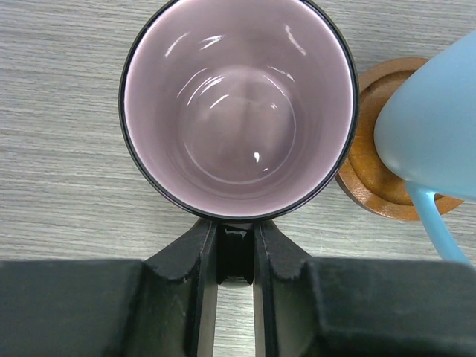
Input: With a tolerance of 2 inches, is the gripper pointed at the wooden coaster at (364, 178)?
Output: no
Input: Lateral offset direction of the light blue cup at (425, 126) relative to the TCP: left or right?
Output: right
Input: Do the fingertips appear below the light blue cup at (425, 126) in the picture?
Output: yes
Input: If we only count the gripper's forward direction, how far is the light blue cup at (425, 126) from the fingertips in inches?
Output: 0.7 inches
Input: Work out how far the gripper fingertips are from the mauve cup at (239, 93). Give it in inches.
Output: 2.4 inches
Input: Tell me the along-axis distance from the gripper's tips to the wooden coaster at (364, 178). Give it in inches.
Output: 1.6 inches
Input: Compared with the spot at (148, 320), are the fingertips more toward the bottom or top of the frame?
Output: top
